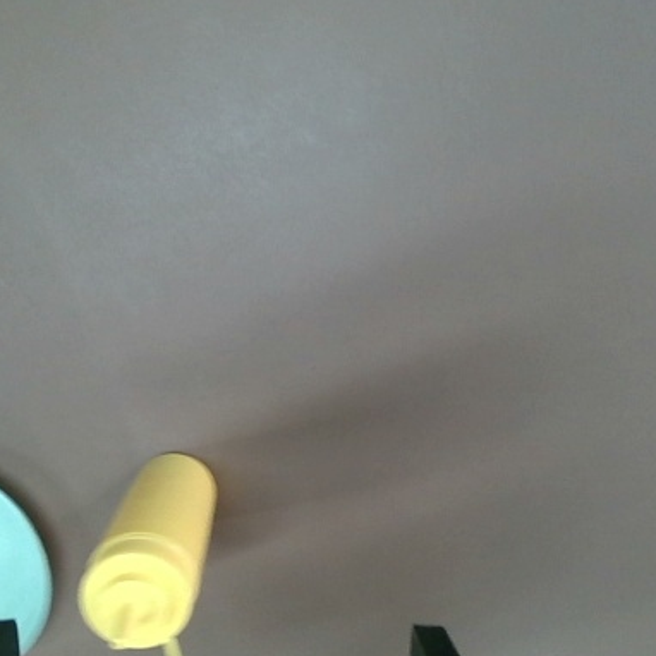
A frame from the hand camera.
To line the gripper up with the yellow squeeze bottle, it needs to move 5.5 centimetres to the left.
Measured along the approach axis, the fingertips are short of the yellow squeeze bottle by 19.4 centimetres.
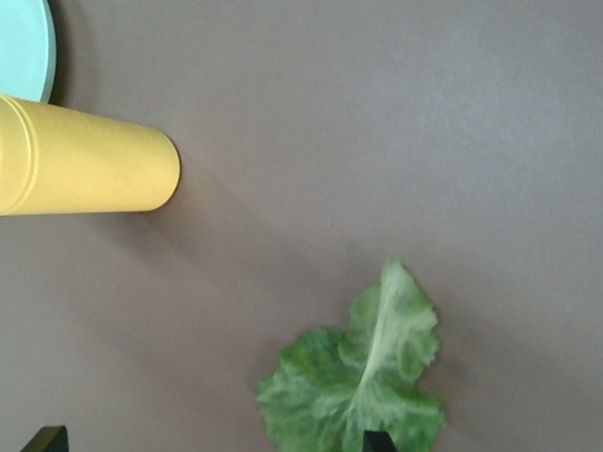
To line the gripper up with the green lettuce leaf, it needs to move 7.0 centimetres to the right.
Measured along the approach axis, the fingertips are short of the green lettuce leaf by 16.2 centimetres.
